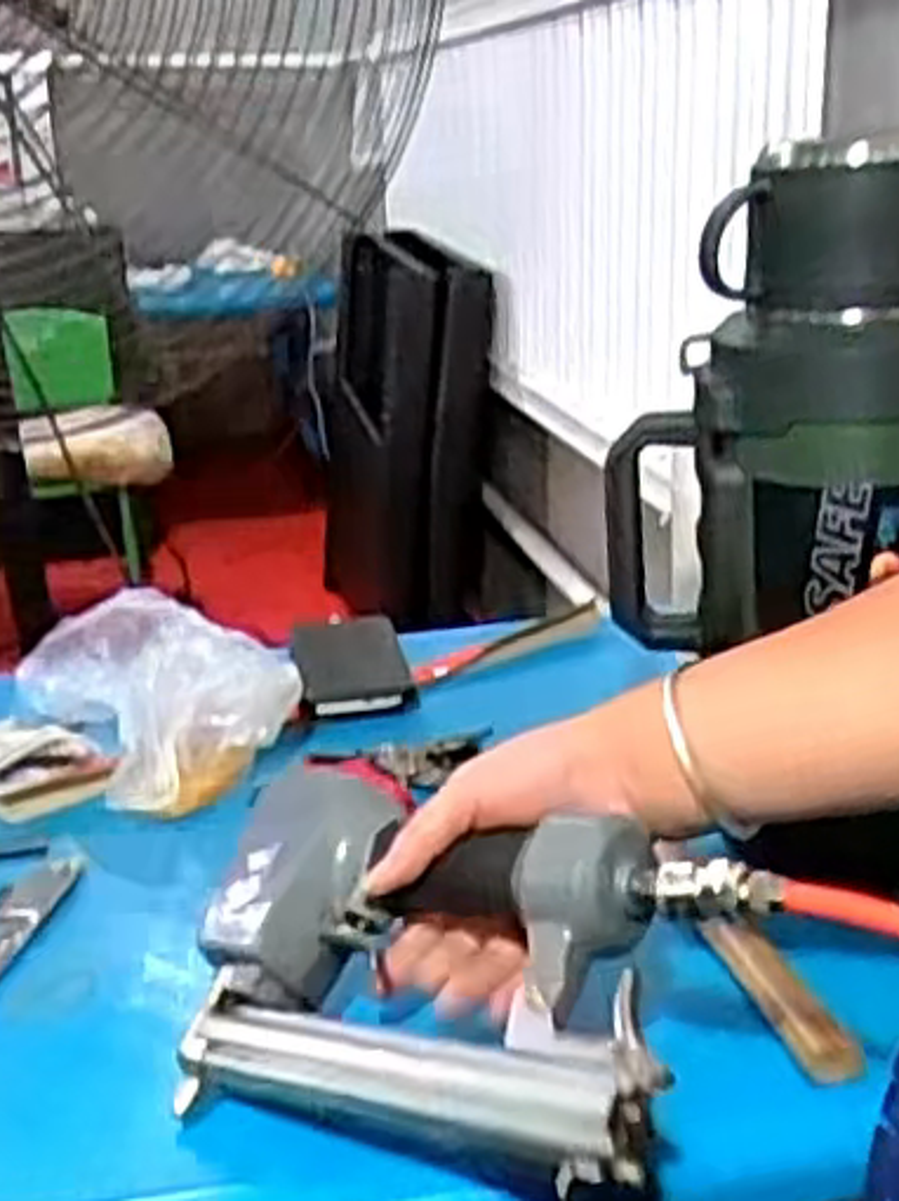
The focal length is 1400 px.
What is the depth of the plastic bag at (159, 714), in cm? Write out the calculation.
Edge pixels: (83, 611), (231, 785)
Actual span ~ 14.8 cm
Span in pixels = sqrt((231 - 83)**2 + (785 - 611)**2) = 228 px
Depth = focal length * actual span / span in pixels = 1400 * 14.8 / 228 = 90.9 cm
